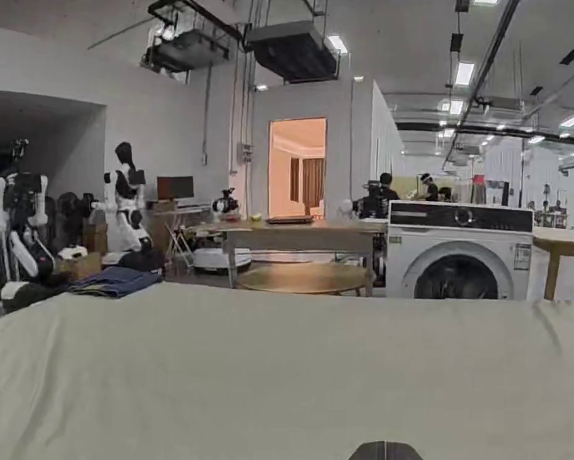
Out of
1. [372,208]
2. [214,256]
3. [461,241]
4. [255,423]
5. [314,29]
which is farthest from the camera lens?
[314,29]

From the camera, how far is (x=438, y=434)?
33.5 centimetres

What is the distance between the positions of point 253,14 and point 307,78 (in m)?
1.690

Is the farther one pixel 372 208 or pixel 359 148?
pixel 359 148

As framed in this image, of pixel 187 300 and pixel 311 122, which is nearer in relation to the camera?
pixel 187 300

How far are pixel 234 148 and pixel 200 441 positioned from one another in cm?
640.3

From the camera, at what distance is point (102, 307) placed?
0.938 m

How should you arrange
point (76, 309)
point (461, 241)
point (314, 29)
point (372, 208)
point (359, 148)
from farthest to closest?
point (359, 148) → point (314, 29) → point (372, 208) → point (461, 241) → point (76, 309)

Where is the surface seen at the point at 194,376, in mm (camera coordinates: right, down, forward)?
(-162, 227, 536)

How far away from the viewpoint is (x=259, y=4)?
20.030 feet

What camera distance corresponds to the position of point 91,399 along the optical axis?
45.8 centimetres

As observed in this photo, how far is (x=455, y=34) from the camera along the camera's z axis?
6.916 meters

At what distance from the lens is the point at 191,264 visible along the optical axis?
4457mm

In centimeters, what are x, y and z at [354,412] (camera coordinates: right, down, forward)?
(7.9, 23.5, 40.7)

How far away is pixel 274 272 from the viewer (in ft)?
6.714

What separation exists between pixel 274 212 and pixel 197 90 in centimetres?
286.6

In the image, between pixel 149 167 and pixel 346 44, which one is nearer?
pixel 149 167

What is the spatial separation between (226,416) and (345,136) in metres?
6.291

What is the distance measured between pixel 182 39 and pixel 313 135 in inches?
123.89

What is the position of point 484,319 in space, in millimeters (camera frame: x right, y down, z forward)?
(450, 201, 698)

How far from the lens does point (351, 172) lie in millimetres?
6276

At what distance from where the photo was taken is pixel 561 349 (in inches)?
19.47

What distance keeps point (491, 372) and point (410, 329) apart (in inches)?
9.56
